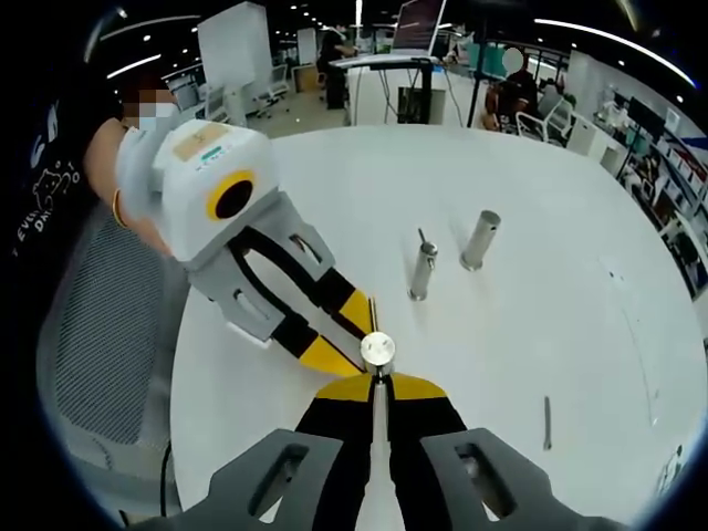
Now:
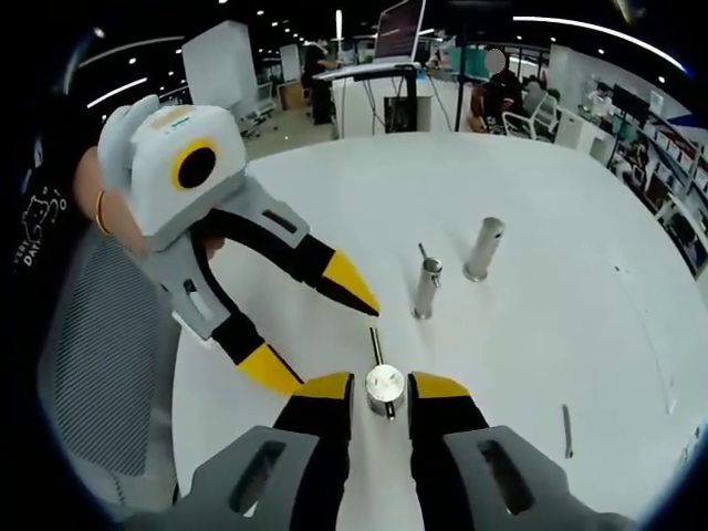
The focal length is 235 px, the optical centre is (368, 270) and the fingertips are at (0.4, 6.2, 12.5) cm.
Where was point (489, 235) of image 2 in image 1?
[485, 227]
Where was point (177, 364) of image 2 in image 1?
[180, 334]
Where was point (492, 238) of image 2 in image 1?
[488, 230]
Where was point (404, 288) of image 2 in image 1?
[402, 269]
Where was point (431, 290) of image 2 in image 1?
[427, 273]
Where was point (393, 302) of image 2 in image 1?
[391, 282]
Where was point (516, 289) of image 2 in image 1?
[508, 281]
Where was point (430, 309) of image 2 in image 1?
[425, 291]
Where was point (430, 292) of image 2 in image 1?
[426, 275]
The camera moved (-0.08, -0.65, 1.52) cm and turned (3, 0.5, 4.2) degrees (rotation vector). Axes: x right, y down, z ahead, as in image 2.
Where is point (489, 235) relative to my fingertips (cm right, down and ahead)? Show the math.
Match in image 1: (485, 227)
Lens distortion: small
Corrected for the turn = (485, 227) rotated by (-3, -0.5, -4.2) degrees = (478, 232)
Shift in x = 478 − 489 = -11 px
Pixels from centre = 478 − 368 = 110 px
Depth = (focal length × move right − pixels from centre × move ahead) ÷ shift = (235 × (-0.08) − 110 × 1.52) ÷ (-11) = (-18.8 − 167.2) ÷ (-11) = -186 ÷ (-11) = 16.9 cm
Right of the camera ≈ 9.6 cm
Down from the camera ≈ -2.8 cm
From the fingertips = (right, down, depth) − fingertips = (9.6, -2.8, 16.9) − (0.4, 6.2, 12.5) = (9.2, -9.0, 4.4) cm
Between the fingers? no
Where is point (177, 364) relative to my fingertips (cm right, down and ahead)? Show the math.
Match in image 1: (180, 334)
Lens distortion: too large to triangulate
Depth by eye ≈ 17.0 cm
Right of the camera ≈ -20.1 cm
Down from the camera ≈ 9.9 cm
From the fingertips = (right, down, depth) − fingertips = (-20.1, 9.9, 17.0) − (0.4, 6.2, 12.5) = (-20.5, 3.7, 4.5) cm
Between the fingers? no
